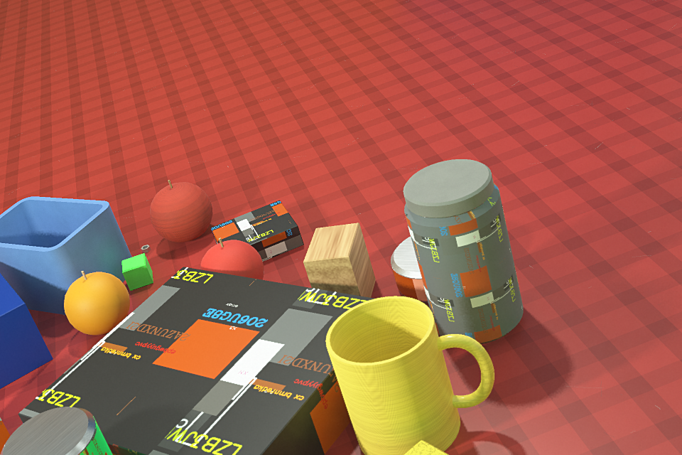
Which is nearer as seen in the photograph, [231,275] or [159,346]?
[159,346]

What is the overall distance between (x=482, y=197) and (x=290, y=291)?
0.213 m

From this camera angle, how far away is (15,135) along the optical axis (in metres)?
1.670

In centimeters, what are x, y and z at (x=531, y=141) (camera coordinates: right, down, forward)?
(22.4, -10.2, 118.8)

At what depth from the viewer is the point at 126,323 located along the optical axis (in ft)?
3.156

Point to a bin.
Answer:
(65, 260)

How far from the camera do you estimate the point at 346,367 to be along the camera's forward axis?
2.454 feet

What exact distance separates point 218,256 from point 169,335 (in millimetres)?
126

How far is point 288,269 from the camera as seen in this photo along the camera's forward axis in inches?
42.57

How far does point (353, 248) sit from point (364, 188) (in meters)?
0.247

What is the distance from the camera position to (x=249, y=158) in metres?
1.352

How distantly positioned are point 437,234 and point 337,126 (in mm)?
562

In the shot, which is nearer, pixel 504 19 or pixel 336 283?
pixel 336 283

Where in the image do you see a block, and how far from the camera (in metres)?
[339,261], 0.942 metres

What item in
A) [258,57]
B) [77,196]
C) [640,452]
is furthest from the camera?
[258,57]

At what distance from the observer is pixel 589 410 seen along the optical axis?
30.92 inches

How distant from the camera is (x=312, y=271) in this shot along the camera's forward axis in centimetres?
95.4

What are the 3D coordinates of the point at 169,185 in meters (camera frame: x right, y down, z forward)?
(-0.201, -0.049, 1.181)

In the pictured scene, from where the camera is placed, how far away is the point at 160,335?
0.928 meters
